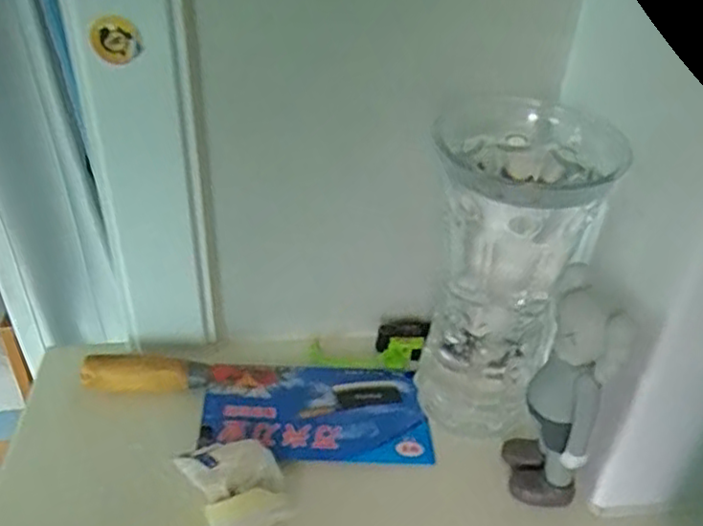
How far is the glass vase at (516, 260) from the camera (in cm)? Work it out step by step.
Edge pixels: (563, 105), (432, 419)
True size ≈ 25.6 cm
Size in the image = √((563 - 432)² + (419 - 105)²) = 340 px
Focal length ≈ 690 px
Distance = focal length × true size / size in the image = 690 × 25.6 / 340 = 52.0 cm
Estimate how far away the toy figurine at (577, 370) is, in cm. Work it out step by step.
Edge pixels: (600, 286), (525, 504)
True size ≈ 15.6 cm
Size in the image = √((600 - 525)² + (504 - 286)²) = 231 px
Distance = focal length × true size / size in the image = 690 × 15.6 / 231 = 46.6 cm
